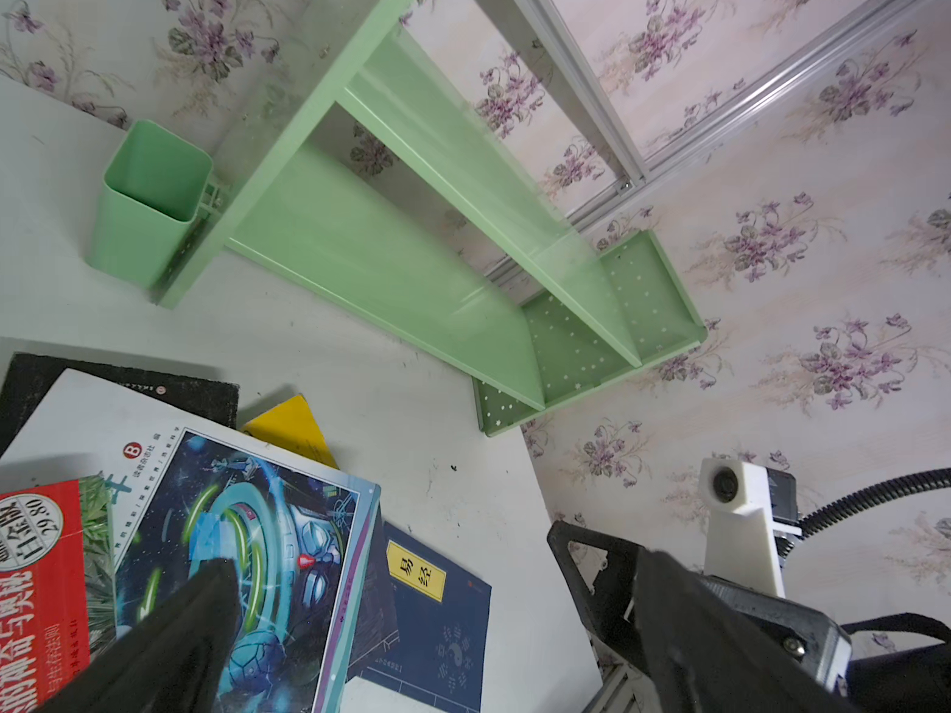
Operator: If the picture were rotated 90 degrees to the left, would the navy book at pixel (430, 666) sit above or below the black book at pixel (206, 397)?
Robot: above
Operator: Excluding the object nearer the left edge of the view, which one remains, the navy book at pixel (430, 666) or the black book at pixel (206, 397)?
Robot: the navy book
